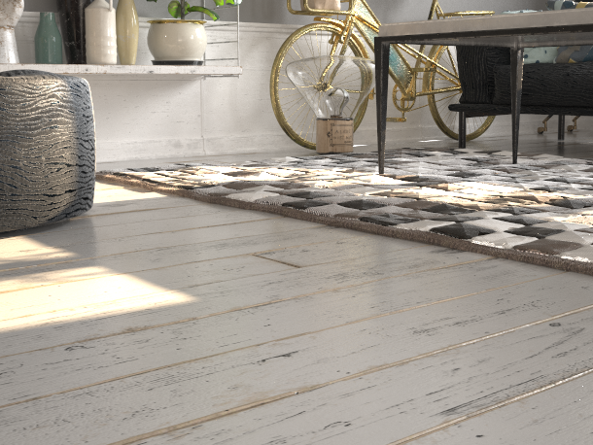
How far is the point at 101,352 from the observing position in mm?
1054

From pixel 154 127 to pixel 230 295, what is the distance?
2482 millimetres

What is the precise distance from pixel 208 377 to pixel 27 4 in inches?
106

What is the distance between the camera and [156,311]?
123 cm

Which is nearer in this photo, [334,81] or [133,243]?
[133,243]

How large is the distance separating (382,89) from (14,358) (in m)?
1.89

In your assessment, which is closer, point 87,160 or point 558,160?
point 87,160

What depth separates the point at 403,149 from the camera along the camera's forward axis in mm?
3825

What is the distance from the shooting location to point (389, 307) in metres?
1.24

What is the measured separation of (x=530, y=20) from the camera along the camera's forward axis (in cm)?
226

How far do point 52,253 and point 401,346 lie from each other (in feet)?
2.76

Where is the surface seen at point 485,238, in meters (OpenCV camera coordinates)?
(0.37, 0.03, 1.67)

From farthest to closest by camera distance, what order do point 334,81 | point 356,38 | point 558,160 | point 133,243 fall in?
point 356,38 > point 334,81 > point 558,160 > point 133,243

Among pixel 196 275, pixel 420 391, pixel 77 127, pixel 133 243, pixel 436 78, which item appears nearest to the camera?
pixel 420 391

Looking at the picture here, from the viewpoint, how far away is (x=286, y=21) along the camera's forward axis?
4052 mm

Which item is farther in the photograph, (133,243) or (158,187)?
(158,187)

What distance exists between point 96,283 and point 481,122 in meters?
3.64

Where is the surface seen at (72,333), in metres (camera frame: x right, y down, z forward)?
(-0.29, 0.14, 1.13)

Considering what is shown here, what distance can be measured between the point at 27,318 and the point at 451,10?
3.98 m

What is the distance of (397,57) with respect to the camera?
168 inches

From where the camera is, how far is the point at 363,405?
0.87 metres

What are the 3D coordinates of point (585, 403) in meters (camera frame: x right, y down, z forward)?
(0.29, 0.18, 0.87)

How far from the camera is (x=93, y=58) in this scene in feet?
10.5
